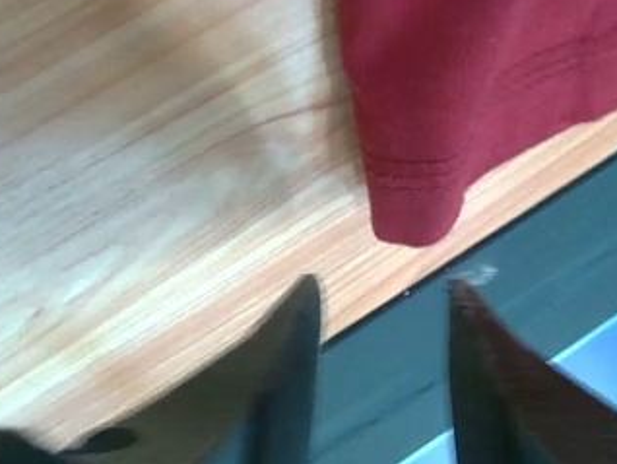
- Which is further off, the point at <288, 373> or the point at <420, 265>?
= point at <420, 265>
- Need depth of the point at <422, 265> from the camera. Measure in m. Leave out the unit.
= 0.206
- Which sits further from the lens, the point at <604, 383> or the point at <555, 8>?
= point at <604, 383>
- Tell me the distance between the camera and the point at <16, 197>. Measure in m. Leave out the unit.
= 0.125
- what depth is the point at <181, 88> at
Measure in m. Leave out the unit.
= 0.123
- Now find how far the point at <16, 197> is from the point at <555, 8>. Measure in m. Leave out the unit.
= 0.104
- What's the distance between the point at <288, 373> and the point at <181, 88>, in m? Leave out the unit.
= 0.051
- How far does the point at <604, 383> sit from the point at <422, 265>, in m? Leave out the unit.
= 0.226
